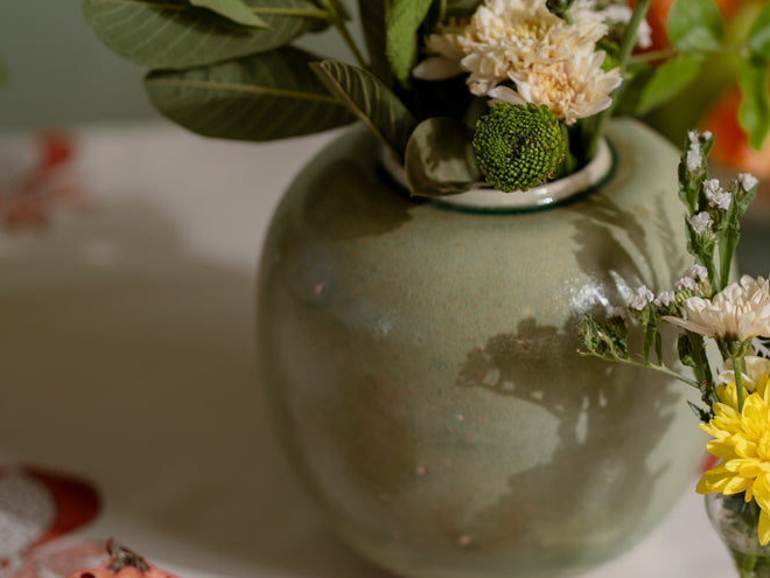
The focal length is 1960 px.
Operator: Quick one: depth of the flower arrangement located at (424, 15) (inches)? Tell me briefly.
Robot: Depth: 30.7 in.
Operator: What's the camera's distance to the green ceramic vase located at (473, 364) (inches)? Tell me briefly.
Robot: About 30.8 in.
Operator: Depth of the spot at (558, 427) from the viewer (inches)? Tell me briefly.
Robot: 31.1 in or so.
Operator: Say the depth of the spot at (389, 527). [inches] Tell me briefly.
Robot: I'd estimate 32.9 in.
Operator: Please tell me the depth of the spot at (503, 519) as seen from the camera. [inches] Tell me briefly.
Robot: Roughly 32.1 in.
Operator: Under 63 in from the camera, the spot at (531, 96)?
Robot: yes
